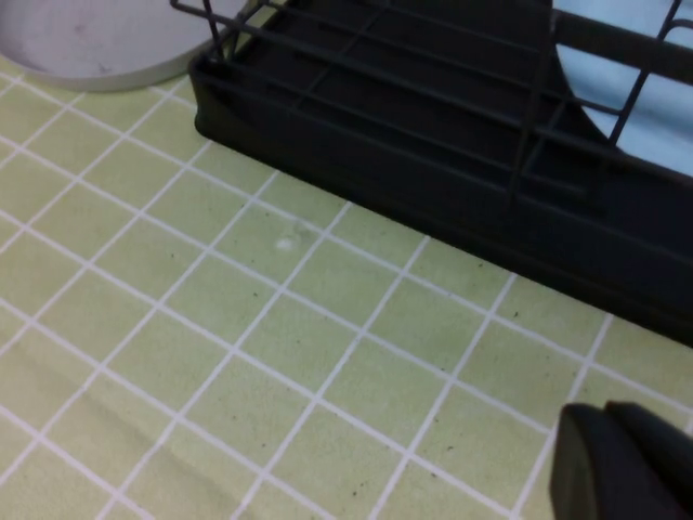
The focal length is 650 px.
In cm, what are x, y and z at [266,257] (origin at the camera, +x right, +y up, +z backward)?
(-3.8, 0.8, -31.6)

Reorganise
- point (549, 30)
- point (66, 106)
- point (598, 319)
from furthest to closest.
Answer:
point (66, 106) → point (598, 319) → point (549, 30)

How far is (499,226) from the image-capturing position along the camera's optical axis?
0.297 metres

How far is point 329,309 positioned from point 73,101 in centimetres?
20.6

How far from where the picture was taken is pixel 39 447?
0.899 ft

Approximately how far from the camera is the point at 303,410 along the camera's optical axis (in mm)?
274

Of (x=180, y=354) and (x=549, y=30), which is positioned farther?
(x=180, y=354)

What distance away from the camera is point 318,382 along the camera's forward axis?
0.916 ft

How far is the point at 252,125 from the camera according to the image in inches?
13.45

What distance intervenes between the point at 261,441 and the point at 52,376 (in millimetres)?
101

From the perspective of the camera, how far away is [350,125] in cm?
34.7

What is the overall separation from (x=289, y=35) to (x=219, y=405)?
0.230 m

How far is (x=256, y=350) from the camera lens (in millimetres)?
291

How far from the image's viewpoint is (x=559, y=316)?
0.287 m

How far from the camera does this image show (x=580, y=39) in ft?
0.671

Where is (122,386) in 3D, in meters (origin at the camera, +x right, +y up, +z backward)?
(-0.096, -0.049, -0.286)

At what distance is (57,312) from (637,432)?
0.275m

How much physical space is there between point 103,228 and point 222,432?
13.0 cm

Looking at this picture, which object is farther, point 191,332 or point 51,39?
point 51,39

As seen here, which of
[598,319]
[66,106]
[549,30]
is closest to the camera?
[549,30]

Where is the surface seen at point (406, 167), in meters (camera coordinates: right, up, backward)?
(0.030, 0.051, -0.317)

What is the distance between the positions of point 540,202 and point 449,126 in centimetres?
6.8

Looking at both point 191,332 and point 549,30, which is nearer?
point 549,30
